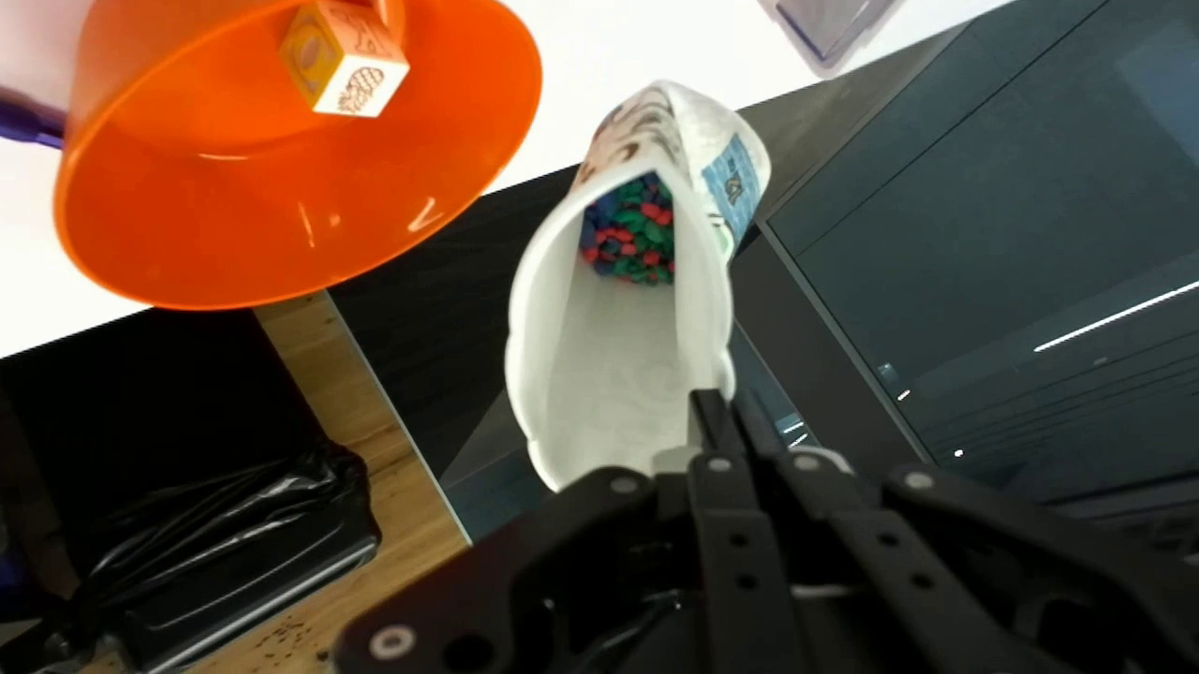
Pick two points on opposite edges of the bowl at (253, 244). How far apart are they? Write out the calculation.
Actual span ≈ 17.2 cm
Opposite edges: (62, 155), (513, 155)
Span in pixels = 513 − 62 = 451 px
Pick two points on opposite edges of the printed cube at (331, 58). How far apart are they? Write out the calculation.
Actual span ≈ 4.7 cm
Opposite edges: (284, 58), (406, 58)
Span in pixels = 406 − 284 = 122 px
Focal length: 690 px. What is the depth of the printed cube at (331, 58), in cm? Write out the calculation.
Distance from the camera = focal length × actual span / span in pixels = 690 × 4.7 / 122 = 26.6 cm
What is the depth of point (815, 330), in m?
4.007
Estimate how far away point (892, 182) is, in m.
3.237
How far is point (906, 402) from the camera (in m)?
3.918
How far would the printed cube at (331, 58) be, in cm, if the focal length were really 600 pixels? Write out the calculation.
Distance from the camera = focal length × actual span / span in pixels = 600 × 4.7 / 122 = 23.1 cm
